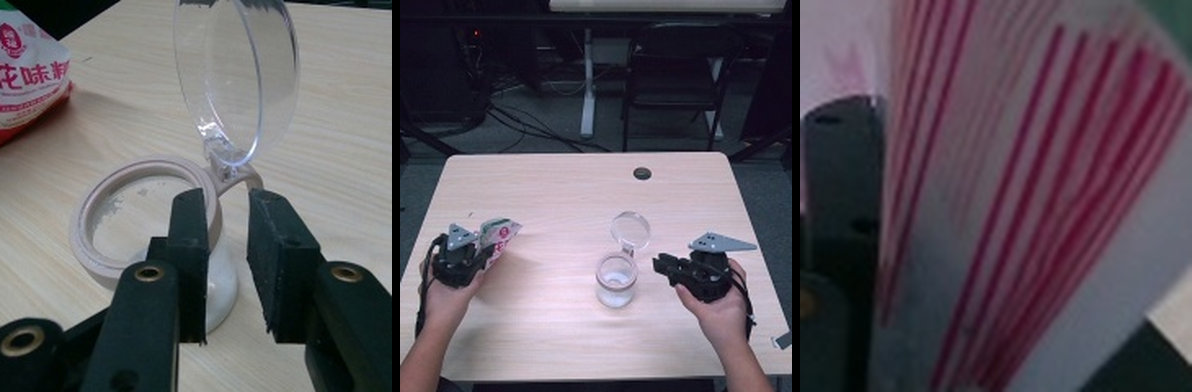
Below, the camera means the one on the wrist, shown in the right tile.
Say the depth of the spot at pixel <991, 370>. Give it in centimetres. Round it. roughly 7 centimetres
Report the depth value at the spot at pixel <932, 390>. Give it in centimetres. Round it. roughly 8 centimetres
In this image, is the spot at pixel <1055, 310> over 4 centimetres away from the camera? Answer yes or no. yes
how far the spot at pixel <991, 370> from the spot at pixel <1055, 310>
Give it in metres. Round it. roughly 0.01 metres
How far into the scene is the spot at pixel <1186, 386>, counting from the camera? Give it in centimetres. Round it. roughly 7 centimetres
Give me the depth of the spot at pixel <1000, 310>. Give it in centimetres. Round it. roughly 7 centimetres
